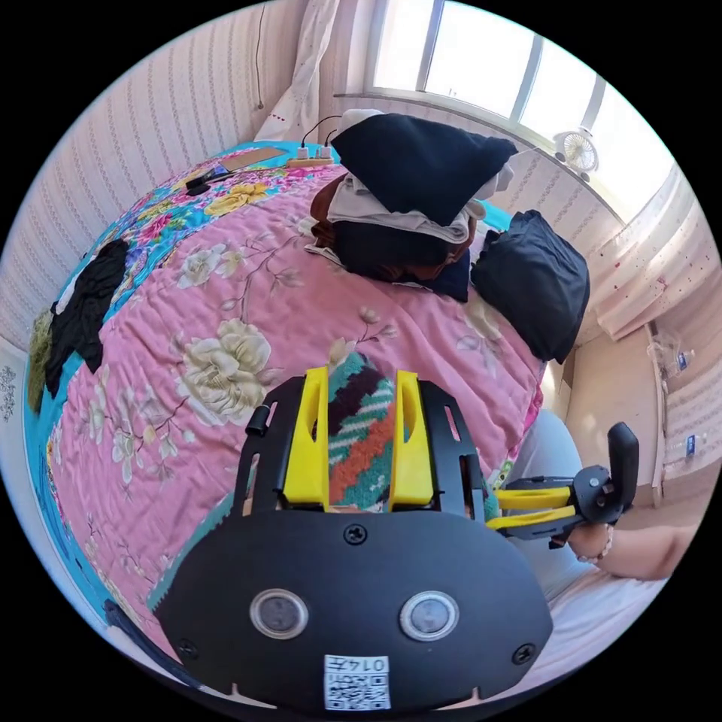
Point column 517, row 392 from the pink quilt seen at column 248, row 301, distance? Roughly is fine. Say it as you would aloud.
five hundred nine millimetres

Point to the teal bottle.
teal bottle not visible

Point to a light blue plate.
no light blue plate in this image

